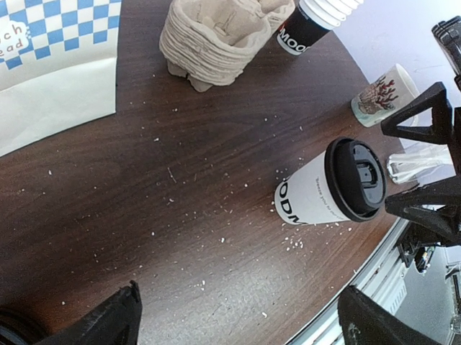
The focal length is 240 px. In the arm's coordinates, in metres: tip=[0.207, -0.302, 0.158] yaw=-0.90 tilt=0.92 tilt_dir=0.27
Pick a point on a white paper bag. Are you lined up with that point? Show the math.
White paper bag: pixel (58, 43)
Spot straight below the gripper: (170, 283)
Error right in the image ≈ -0.131 m
Error up in the image ≈ 0.150 m
Image right, in the arm's axes = (cos(yaw), sin(yaw)) = (cos(-0.90), sin(-0.90)) = (0.622, -0.783)
Image up, in the arm's axes = (-sin(yaw), cos(yaw)) = (0.783, 0.622)
Move = error right · image right + error up · image up = -0.131 · (0.622, -0.783) + 0.150 · (0.783, 0.622) = (0.036, 0.196) m
Target = tip + move = (0.207, -0.302) + (0.036, 0.196) = (0.243, -0.106) m
Length of the move = √(0.036² + 0.196²) = 0.199 m
Lined up (within 0.02 m)? 0.199 ≥ 0.02, so no
